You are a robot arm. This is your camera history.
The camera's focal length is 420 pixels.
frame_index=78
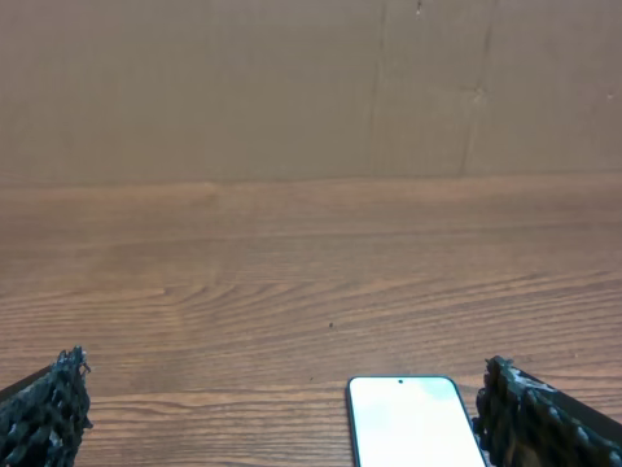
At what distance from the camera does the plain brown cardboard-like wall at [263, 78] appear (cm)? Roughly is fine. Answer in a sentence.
Judging by eye, the plain brown cardboard-like wall at [263, 78] is 56 cm from the camera.
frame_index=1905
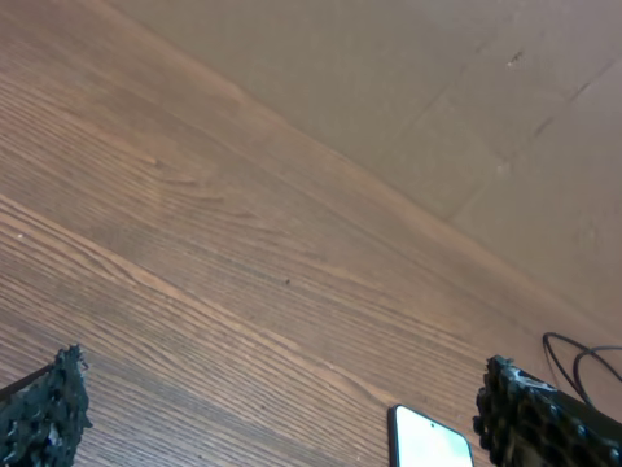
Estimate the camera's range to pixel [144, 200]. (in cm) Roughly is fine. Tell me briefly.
The depth at pixel [144, 200] is 33 cm.
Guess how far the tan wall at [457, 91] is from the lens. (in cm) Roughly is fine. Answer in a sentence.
Judging by eye, the tan wall at [457, 91] is 57 cm from the camera.
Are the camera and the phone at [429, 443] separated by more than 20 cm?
Yes
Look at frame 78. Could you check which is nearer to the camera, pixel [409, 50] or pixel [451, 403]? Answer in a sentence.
Between pixel [409, 50] and pixel [451, 403], the one closer to the camera is pixel [451, 403].
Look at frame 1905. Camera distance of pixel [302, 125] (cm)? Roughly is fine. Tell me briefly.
The image puts pixel [302, 125] at a depth of 61 cm.
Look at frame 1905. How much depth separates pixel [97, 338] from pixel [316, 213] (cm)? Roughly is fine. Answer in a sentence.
Along the optical axis, pixel [316, 213] is offset behind pixel [97, 338] by 24 cm.
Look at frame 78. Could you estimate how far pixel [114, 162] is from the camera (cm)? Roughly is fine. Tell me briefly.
Measured from the camera, pixel [114, 162] is 59 cm away.
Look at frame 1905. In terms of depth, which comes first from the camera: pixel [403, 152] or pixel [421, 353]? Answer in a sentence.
For pixel [403, 152] versus pixel [421, 353], closer to the camera is pixel [421, 353].
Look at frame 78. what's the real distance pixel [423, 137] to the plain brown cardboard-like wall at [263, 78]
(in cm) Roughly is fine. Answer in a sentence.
The actual distance between pixel [423, 137] and the plain brown cardboard-like wall at [263, 78] is close to 25 cm.
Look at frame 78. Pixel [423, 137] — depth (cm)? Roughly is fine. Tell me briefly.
Pixel [423, 137] is at a depth of 62 cm.
